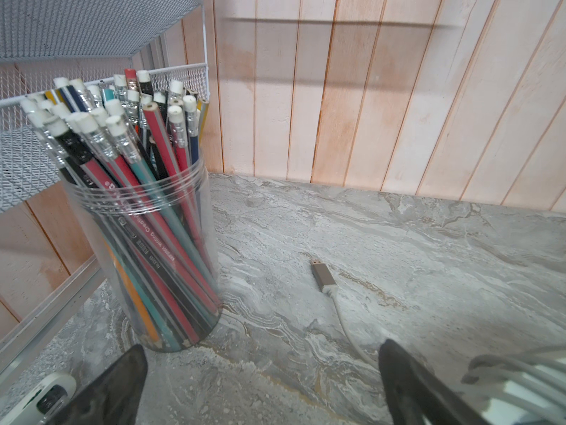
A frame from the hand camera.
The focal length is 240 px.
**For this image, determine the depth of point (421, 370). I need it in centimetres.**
7.7 centimetres

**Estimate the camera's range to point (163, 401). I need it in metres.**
0.167 metres

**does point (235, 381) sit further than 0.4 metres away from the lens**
no

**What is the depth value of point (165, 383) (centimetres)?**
17.7 centimetres

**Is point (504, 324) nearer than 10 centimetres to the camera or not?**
no

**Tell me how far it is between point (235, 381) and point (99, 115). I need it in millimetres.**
191 millimetres

